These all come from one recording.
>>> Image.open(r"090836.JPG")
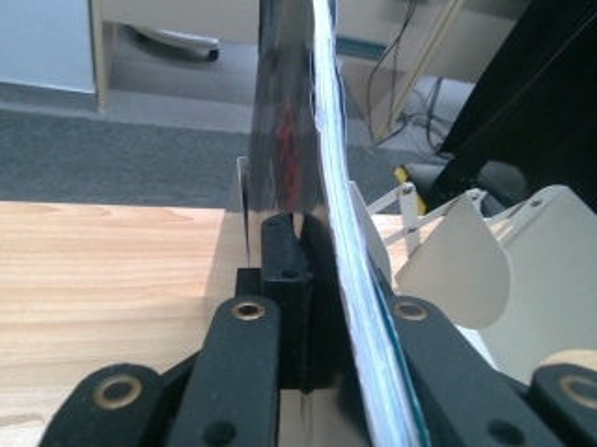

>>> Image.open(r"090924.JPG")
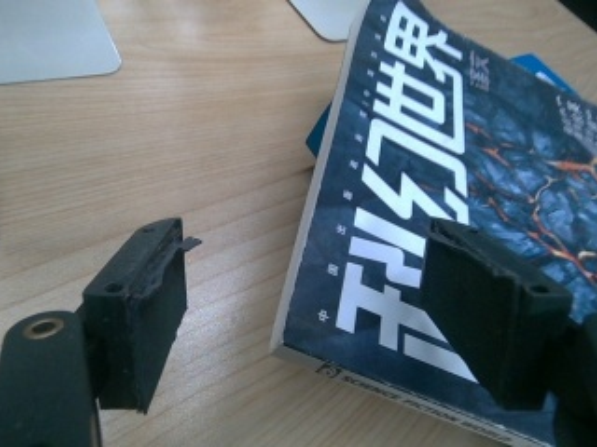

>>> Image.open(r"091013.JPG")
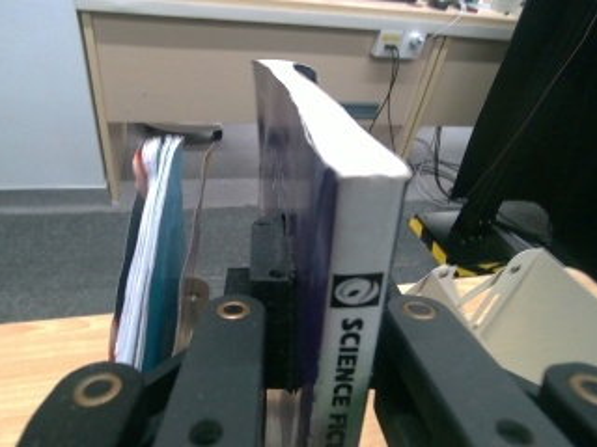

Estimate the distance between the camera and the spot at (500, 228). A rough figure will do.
about 1681 millimeters
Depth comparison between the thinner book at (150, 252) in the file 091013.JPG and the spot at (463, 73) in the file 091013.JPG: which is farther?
the spot at (463, 73) in the file 091013.JPG
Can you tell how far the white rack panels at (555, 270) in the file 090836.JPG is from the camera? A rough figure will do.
about 384 millimeters
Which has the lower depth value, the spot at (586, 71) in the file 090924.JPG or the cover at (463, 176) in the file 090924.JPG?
the cover at (463, 176) in the file 090924.JPG
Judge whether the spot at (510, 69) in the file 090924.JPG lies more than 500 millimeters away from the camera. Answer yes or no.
no
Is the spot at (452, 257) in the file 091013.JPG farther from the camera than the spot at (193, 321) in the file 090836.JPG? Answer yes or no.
yes
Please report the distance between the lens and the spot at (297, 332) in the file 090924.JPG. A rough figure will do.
about 93 millimeters
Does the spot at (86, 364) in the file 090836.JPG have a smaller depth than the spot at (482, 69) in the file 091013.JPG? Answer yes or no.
yes
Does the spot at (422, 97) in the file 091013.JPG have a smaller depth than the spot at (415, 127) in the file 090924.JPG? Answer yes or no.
no
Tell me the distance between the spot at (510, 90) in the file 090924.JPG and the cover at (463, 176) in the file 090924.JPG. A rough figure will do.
about 80 millimeters
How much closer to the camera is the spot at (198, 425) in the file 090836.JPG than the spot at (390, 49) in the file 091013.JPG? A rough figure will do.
1358 millimeters
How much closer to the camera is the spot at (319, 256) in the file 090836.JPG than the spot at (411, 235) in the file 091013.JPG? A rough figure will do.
1603 millimeters
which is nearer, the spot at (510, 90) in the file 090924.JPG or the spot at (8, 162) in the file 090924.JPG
the spot at (8, 162) in the file 090924.JPG
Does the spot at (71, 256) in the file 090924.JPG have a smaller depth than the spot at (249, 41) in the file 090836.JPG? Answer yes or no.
yes
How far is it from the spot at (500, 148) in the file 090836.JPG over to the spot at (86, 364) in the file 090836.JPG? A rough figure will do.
about 1597 millimeters
